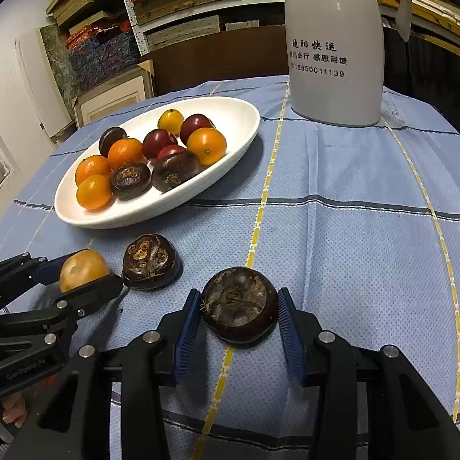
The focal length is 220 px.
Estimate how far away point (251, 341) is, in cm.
11.5
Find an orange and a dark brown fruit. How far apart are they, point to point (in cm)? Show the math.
Orange: pixel (93, 165), depth: about 19.9 cm
Dark brown fruit: pixel (239, 308), depth: about 10.8 cm
Difference in the image plane: about 19.8 cm
Depth difference = 19.9 - 10.8 = 9.1 cm
Straight-line distance = sqrt(difference in the image plane^2 + depth difference^2) = sqrt(19.8^2 + 9.1^2) = 21.8 cm
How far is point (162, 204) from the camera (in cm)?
14.9
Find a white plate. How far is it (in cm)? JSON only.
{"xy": [235, 117], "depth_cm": 24.6}
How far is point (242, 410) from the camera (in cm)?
9.1
